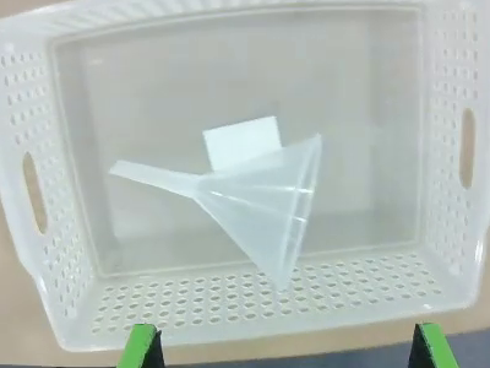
I need the width of the small white label.
A) 0.027 metres
B) 0.016 metres
-> A) 0.027 metres
Kindly provide the distance between the white perforated basket seen at (451, 142) and the small white label seen at (244, 142).
A) 0.069 metres
B) 0.141 metres
-> B) 0.141 metres
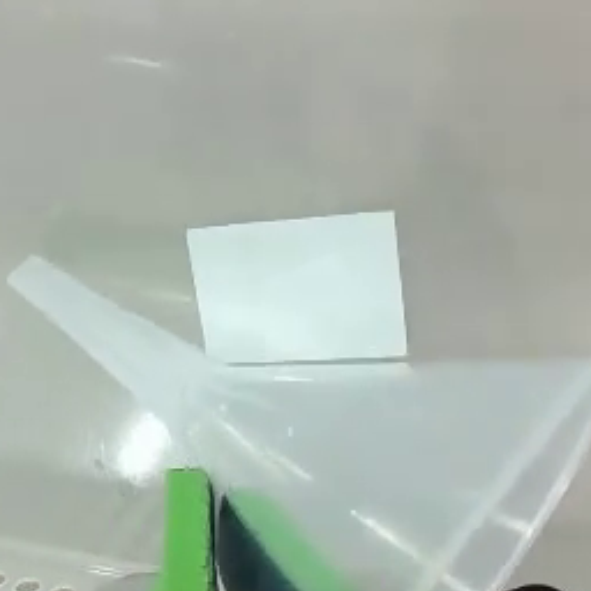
I need the width of the card.
A) 0.005 metres
B) 0.034 metres
C) 0.010 metres
D) 0.018 metres
-> B) 0.034 metres
